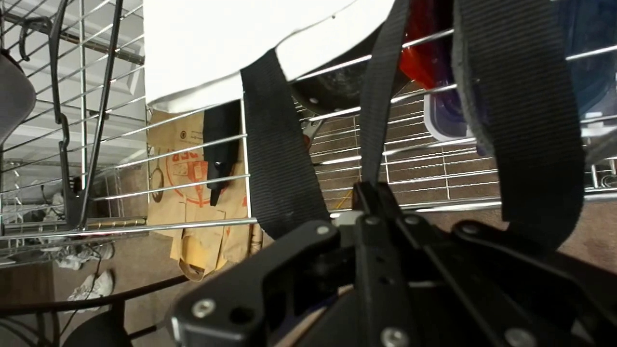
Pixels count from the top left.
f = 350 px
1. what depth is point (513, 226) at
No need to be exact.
14 centimetres from the camera.
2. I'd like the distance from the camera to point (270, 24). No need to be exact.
I'd say 24 centimetres.
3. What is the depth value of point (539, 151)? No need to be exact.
Roughly 13 centimetres from the viewpoint.
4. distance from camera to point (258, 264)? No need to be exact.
Its depth is about 10 centimetres.
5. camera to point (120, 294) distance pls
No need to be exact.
Depth: 139 centimetres.
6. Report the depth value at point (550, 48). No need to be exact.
Depth: 13 centimetres.
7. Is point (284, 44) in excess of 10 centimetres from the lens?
Yes.
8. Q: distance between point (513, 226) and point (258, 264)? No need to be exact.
roughly 10 centimetres
